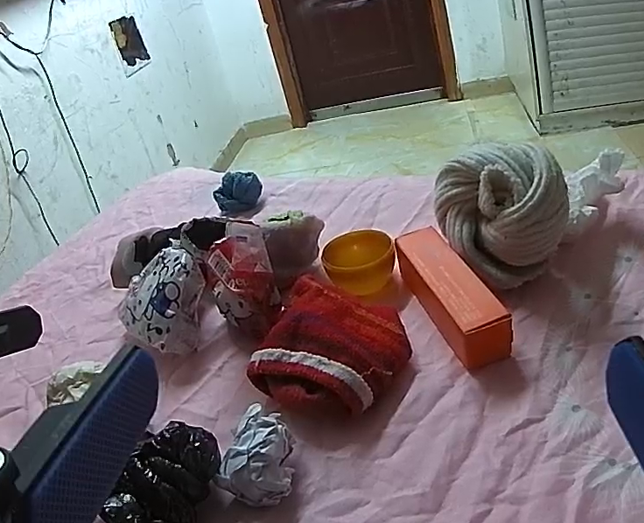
For the white crumpled paper at <264, 455> and pixel <237, 352>, which is farther from the camera?

Pixel <237, 352>.

Would you say pixel <341, 149> lies more than 150cm from where the camera is? Write 1 for yes and 0 for no.

1

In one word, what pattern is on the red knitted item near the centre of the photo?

Stripes

what depth is pixel <601, 331> at

22.7cm.

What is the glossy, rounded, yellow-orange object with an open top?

A bowl

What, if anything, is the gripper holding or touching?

The gripper does not appear to be holding anything.

How far away from the viewer does the crumpled black plastic bag at <168, 490> sit?

19.0cm.

